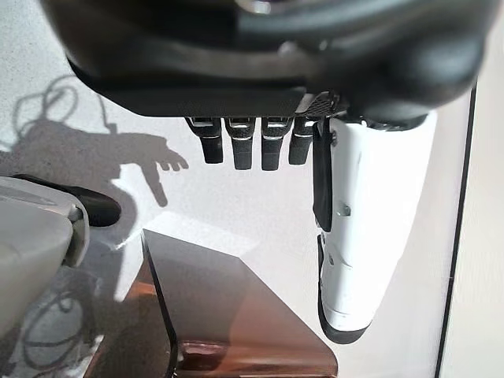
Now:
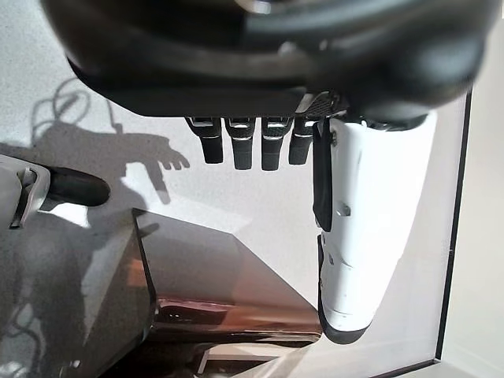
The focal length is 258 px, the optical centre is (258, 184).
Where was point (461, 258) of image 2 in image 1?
[460, 284]
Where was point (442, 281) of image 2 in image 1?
[441, 307]
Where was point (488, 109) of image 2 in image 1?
[488, 137]
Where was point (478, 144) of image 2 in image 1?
[478, 170]
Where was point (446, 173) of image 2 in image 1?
[447, 198]
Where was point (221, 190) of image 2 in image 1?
[229, 211]
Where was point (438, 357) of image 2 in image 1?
out of view
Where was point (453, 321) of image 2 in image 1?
[452, 349]
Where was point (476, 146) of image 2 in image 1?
[476, 172]
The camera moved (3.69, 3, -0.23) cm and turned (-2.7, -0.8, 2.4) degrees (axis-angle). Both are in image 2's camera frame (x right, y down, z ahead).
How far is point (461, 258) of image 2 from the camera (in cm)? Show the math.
Match in image 1: (460, 284)
Lens distortion: small
Without the rotation = (460, 284) rotated by (2.7, 0.8, -2.4) degrees = (466, 263)
Parallax in x = 466 - 461 = 5 px, too small to triangulate
Depth by eye ≈ 171.8 cm
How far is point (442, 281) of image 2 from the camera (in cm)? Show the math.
Match in image 1: (441, 307)
Lens distortion: small
Without the rotation = (441, 307) rotated by (2.7, 0.8, -2.4) degrees = (447, 286)
Parallax in x = 447 - 442 = 5 px, too small to triangulate
Depth by eye ≈ 172.4 cm
